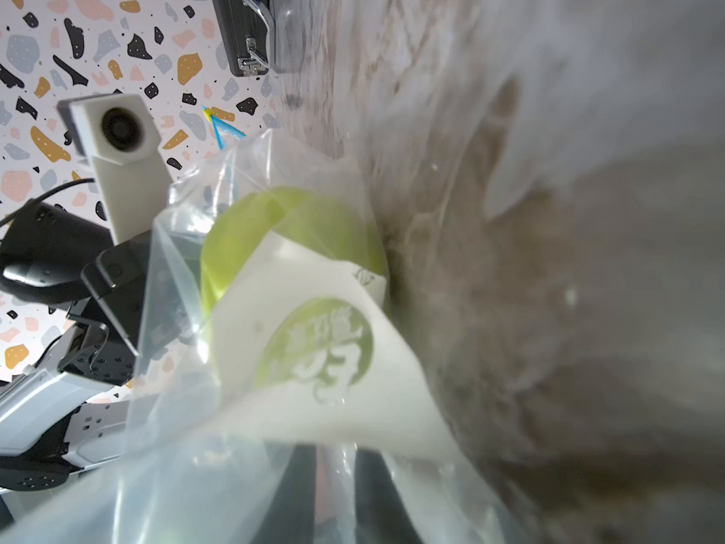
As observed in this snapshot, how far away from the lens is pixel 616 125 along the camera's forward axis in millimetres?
37

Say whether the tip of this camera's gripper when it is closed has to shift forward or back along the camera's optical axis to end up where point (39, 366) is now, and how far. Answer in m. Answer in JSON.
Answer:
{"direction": "forward", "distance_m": 0.197}

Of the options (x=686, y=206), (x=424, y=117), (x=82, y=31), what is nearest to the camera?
(x=686, y=206)

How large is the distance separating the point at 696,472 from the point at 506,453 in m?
0.035

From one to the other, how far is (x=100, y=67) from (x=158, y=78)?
0.104 m

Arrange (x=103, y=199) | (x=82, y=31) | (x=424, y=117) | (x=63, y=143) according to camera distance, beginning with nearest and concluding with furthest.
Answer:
(x=424, y=117), (x=103, y=199), (x=82, y=31), (x=63, y=143)

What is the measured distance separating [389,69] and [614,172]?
7.0 cm

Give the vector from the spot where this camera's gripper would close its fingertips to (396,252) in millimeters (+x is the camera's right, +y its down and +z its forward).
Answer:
(19, -56, 11)

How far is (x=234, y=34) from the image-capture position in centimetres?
38.3

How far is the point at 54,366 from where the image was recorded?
0.913ft

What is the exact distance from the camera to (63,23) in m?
0.514

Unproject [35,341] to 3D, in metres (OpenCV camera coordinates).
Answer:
(-0.750, 0.148, 0.631)

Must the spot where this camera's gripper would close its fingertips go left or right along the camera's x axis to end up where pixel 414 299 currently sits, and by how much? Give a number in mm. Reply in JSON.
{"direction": "right", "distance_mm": 24}

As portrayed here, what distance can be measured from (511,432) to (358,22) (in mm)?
121

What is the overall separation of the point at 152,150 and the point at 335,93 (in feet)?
0.394

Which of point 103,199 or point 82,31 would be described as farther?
point 82,31

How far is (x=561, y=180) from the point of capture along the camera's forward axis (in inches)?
1.76

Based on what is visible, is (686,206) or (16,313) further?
(16,313)

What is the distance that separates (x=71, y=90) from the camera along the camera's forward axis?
54.3 cm

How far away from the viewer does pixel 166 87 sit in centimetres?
58.7

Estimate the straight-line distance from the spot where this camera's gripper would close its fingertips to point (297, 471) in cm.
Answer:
2.5

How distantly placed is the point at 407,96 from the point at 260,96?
68.0 centimetres

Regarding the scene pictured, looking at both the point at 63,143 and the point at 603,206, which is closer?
the point at 603,206

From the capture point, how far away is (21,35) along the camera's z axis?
0.501 m

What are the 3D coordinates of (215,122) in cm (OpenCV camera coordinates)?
(-30.7, -28.9, 60.4)

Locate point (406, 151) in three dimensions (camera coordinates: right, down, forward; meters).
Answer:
(0.012, -0.031, 0.087)

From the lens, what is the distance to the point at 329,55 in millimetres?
145
